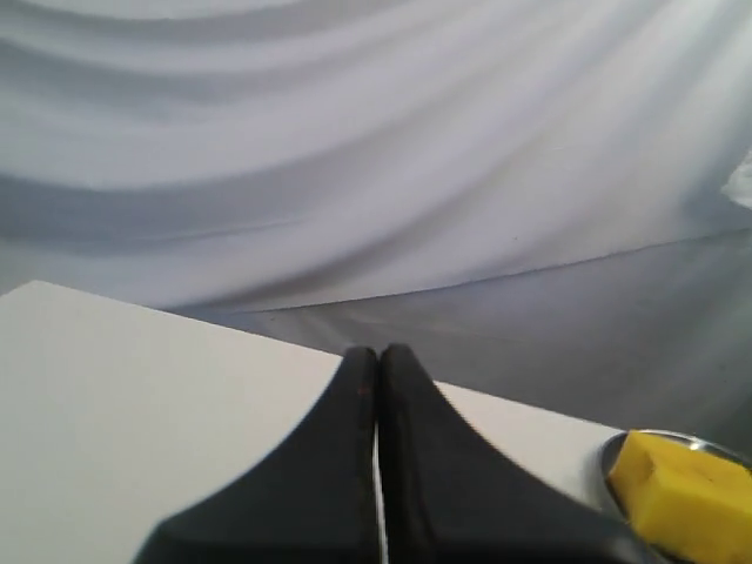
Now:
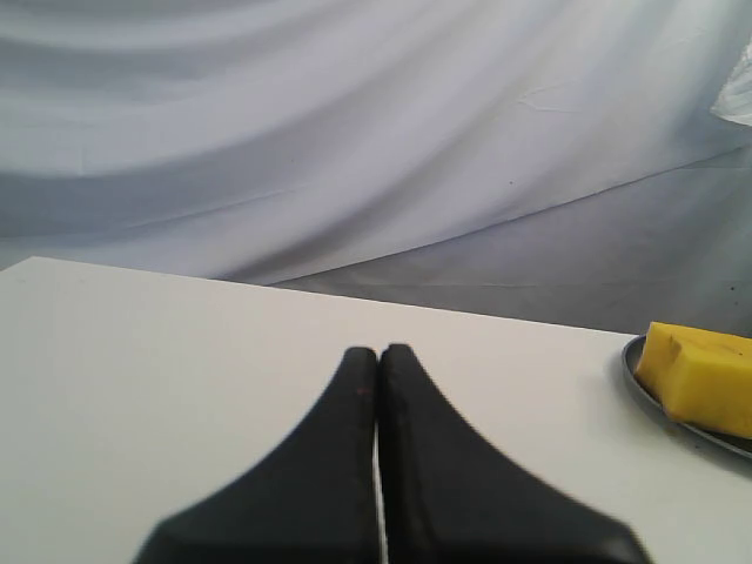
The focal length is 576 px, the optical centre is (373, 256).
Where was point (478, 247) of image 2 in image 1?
[476, 296]
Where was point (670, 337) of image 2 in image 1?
[645, 453]
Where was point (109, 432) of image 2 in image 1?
[84, 499]
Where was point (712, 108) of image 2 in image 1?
[723, 187]
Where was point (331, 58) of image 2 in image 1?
[351, 102]
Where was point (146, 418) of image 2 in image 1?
[121, 486]
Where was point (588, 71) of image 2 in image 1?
[603, 139]
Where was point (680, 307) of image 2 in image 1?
[671, 377]
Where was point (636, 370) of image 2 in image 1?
[609, 474]
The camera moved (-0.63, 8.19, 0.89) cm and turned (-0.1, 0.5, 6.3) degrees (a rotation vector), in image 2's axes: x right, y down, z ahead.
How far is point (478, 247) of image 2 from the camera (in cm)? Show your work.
In image 1: (476, 296)
Lens distortion: small
Without the rotation = (476, 296) rotated by (0.1, -0.5, -6.3) degrees = (475, 284)
Shift in y = 284 - 247 = 37 px
Pixels from centre = 284 - 256 = 28 px
Depth = (focal length × move down - pixels from centre × move ahead) / shift = (576 × 8.19 - 28 × 0.89) / 37 = (4717.44 - 24.92) / 37 = 4692.52 / 37 = 126.8 cm
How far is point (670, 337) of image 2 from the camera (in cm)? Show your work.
In image 1: (645, 453)
Lens distortion: small
Without the rotation = (645, 453) rotated by (0.1, -0.5, -6.3) degrees = (659, 420)
Shift in y = 420 - 337 = 83 px
Pixels from centre = 420 - 256 = 164 px
Depth = (focal length × move down - pixels from centre × move ahead) / shift = (576 × 8.19 - 164 × 0.89) / 83 = (4717.44 - 145.96) / 83 = 4571.48 / 83 = 55.1 cm
